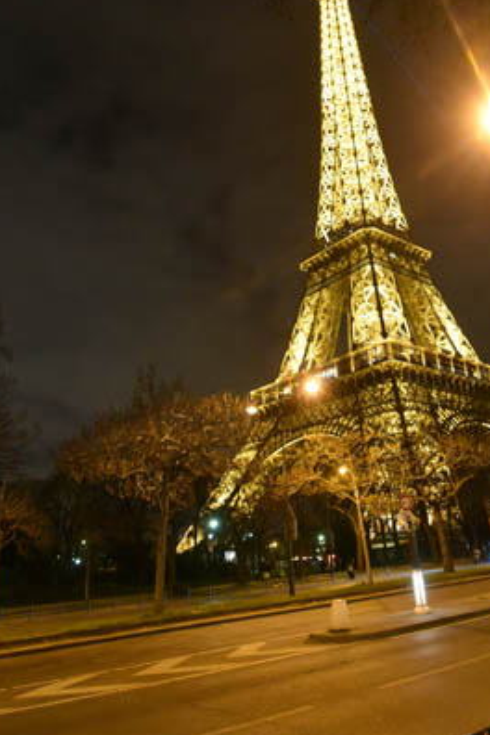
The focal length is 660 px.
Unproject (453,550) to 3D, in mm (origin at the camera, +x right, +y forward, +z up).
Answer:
(20201, 64105, -17311)

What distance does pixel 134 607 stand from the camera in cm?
3581

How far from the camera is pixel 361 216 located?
5522 cm

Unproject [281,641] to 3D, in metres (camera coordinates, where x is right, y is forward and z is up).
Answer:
(0.92, 16.38, -6.39)

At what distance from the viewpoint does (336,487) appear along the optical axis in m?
32.7

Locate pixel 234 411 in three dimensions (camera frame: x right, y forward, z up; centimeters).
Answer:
(-33, 2736, -168)

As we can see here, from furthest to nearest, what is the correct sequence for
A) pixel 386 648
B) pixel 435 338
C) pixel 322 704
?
pixel 435 338
pixel 386 648
pixel 322 704

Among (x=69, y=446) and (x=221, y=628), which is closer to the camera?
(x=221, y=628)

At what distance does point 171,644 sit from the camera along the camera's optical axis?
1781cm

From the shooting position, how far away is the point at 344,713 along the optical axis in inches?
347

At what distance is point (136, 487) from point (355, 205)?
38.3 m

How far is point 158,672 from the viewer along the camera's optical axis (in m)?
13.2

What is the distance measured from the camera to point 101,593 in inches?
1883

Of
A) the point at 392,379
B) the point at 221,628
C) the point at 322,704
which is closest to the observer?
the point at 322,704

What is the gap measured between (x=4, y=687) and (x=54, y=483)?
137 feet

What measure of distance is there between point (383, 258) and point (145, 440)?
3339cm

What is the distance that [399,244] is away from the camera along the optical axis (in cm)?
5474

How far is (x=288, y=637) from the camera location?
1699cm

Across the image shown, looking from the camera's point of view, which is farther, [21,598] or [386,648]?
[21,598]

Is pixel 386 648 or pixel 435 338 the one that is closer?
pixel 386 648

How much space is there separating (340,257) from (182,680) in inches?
1832

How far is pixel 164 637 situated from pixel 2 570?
33.7 m

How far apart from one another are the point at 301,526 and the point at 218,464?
2943 cm
